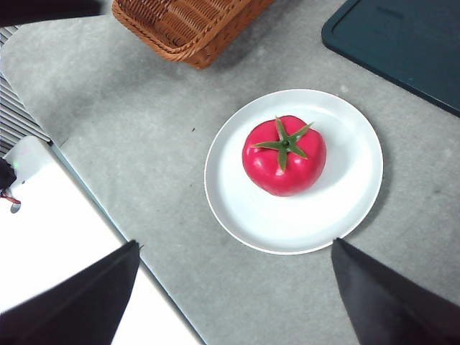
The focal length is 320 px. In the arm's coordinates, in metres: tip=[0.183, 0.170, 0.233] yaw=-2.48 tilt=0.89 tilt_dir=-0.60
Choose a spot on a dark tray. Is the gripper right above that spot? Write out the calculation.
Dark tray: pixel (406, 41)
Going straight down, the gripper lands at: (313, 301)
Offset right in the image ≈ 0.129 m
Offset up in the image ≈ 0.266 m
Image right, in the arm's axes = (cos(yaw), sin(yaw)) = (cos(-2.48), sin(-2.48)) = (-0.789, -0.614)
Image up, in the arm's axes = (-sin(yaw), cos(yaw)) = (0.614, -0.789)
Move = offset right * image right + offset up * image up = 0.129 * (-0.789, -0.614) + 0.266 * (0.614, -0.789) = (0.062, -0.289) m
Target = tip + move = (0.183, 0.170) + (0.062, -0.289) = (0.245, -0.119) m
Distance to move = sqrt(0.062^2 + (-0.289)^2) = 0.296 m
Lined up (within 0.02 m)? 0.296 >= 0.02, so no
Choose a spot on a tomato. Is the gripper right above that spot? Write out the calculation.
Tomato: pixel (283, 151)
Going straight down, the gripper lands at: (313, 301)
Offset right in the image ≈ -0.006 m
Offset up in the image ≈ 0.120 m
Image right, in the arm's axes = (cos(yaw), sin(yaw)) = (cos(-2.48), sin(-2.48)) = (-0.789, -0.614)
Image up, in the arm's axes = (-sin(yaw), cos(yaw)) = (0.614, -0.789)
Move = offset right * image right + offset up * image up = -0.006 * (-0.789, -0.614) + 0.120 * (0.614, -0.789) = (0.078, -0.091) m
Target = tip + move = (0.183, 0.170) + (0.078, -0.091) = (0.261, 0.079) m
Distance to move = sqrt(0.078^2 + (-0.091)^2) = 0.120 m
Lined up (within 0.02 m)? 0.120 >= 0.02, so no
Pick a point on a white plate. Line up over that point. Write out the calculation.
White plate: pixel (300, 223)
Going straight down, the gripper lands at: (313, 301)
Offset right in the image ≈ -0.005 m
Offset up in the image ≈ 0.072 m
Image right, in the arm's axes = (cos(yaw), sin(yaw)) = (cos(-2.48), sin(-2.48)) = (-0.789, -0.614)
Image up, in the arm's axes = (-sin(yaw), cos(yaw)) = (0.614, -0.789)
Move = offset right * image right + offset up * image up = -0.005 * (-0.789, -0.614) + 0.072 * (0.614, -0.789) = (0.048, -0.054) m
Target = tip + move = (0.183, 0.170) + (0.048, -0.054) = (0.231, 0.116) m
Distance to move = sqrt(0.048^2 + (-0.054)^2) = 0.072 m
Already lined up (within 0.02 m)? 0.072 >= 0.02, so no
